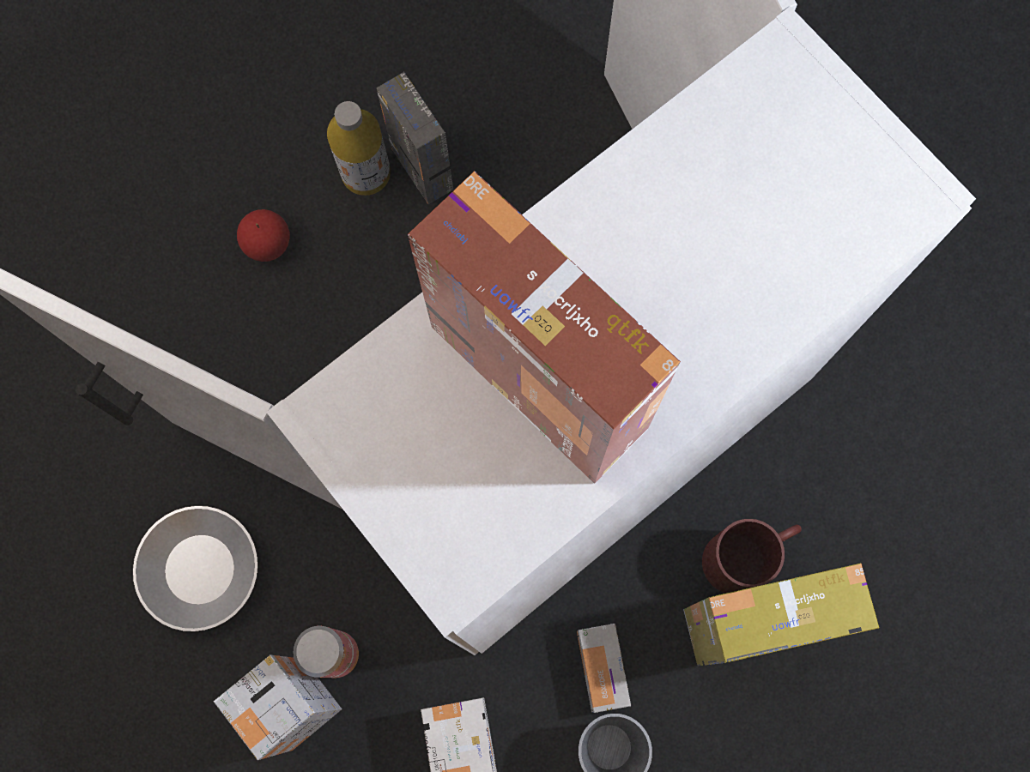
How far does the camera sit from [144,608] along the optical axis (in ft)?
4.84

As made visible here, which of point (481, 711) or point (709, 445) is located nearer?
point (709, 445)

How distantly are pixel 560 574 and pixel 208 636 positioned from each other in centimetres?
48.2

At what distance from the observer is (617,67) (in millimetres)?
1550

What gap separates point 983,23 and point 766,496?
2.252 ft

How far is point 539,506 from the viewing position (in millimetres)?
933

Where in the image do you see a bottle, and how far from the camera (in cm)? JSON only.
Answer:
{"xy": [359, 149], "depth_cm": 147.1}

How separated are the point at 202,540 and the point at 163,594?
75 millimetres

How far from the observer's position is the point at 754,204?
985 millimetres

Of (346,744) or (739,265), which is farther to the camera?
(346,744)

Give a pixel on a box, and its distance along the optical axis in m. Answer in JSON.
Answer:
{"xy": [276, 707], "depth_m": 1.260}

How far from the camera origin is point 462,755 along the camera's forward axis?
4.484 feet

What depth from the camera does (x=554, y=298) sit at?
0.75m

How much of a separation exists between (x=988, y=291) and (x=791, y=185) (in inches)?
26.63

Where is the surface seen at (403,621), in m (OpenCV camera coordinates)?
(-0.129, 0.273, 1.471)

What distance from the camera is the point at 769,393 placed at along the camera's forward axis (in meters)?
1.15

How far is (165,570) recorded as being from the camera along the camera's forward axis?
1.48 meters

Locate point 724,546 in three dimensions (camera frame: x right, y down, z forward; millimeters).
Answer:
(244, 188, 1484)

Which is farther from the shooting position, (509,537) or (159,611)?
(159,611)
